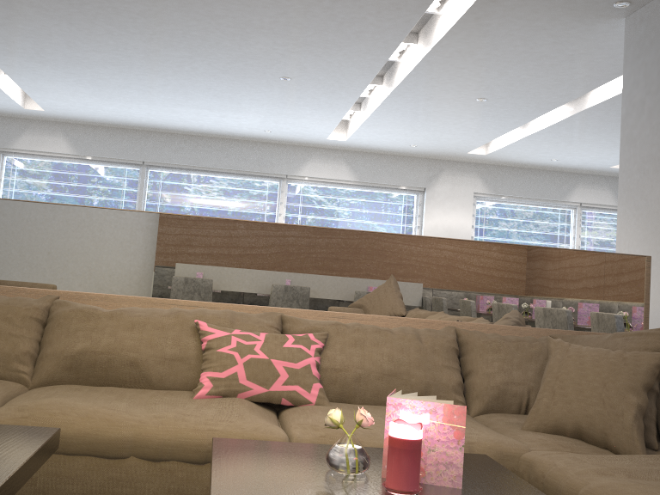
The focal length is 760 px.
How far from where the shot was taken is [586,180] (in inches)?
393

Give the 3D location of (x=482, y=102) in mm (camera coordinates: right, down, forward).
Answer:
(1347, -1282, 6725)

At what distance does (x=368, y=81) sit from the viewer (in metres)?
6.28

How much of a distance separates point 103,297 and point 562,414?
64.5 inches

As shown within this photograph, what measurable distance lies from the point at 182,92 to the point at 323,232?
15.2 feet

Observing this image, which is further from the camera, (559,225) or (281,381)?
(559,225)

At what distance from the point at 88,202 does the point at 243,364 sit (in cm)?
737

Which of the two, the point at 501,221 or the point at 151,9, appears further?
the point at 501,221

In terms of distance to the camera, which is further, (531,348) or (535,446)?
(531,348)

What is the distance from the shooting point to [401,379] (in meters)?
2.59

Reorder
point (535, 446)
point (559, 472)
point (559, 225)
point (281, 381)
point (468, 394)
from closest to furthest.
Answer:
1. point (559, 472)
2. point (535, 446)
3. point (281, 381)
4. point (468, 394)
5. point (559, 225)

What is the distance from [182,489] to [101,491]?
0.21 metres

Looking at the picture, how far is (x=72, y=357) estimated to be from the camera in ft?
7.98

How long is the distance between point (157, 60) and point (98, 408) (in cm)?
455

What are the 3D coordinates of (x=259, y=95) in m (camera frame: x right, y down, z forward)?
(-0.66, -1.42, 7.04)

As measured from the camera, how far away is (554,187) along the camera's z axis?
992 cm

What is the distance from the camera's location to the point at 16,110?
8.55m

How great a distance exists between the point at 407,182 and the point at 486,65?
4.05m

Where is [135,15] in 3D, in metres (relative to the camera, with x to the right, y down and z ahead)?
(-1.32, -1.58, 5.03)

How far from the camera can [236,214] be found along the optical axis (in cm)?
949

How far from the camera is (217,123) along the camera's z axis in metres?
8.46

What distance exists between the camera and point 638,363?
7.56ft

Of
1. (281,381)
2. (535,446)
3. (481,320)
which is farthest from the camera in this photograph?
(481,320)
